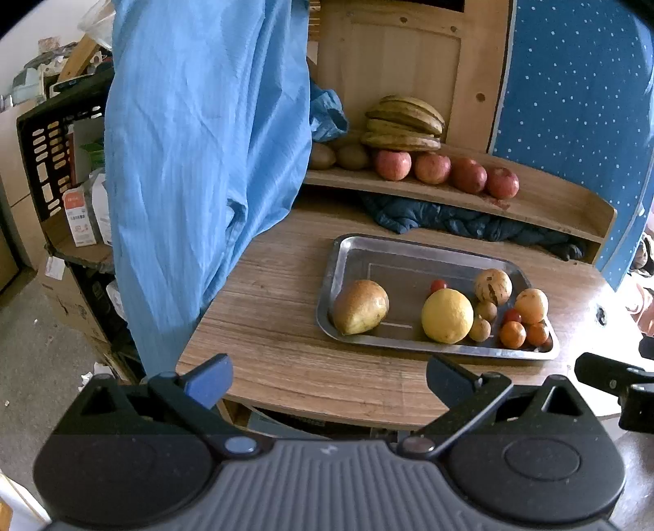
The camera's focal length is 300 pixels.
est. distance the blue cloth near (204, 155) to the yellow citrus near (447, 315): 29.4 cm.
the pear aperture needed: 6.3 cm.
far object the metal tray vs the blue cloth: The metal tray.
